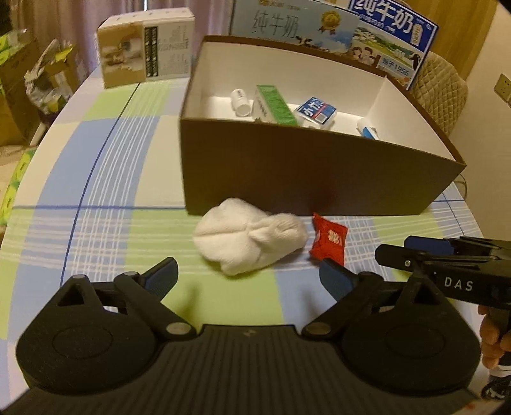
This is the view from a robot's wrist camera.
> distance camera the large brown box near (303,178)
21.4 cm
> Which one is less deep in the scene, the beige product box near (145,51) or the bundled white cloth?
The bundled white cloth
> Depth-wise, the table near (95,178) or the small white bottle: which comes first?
The table
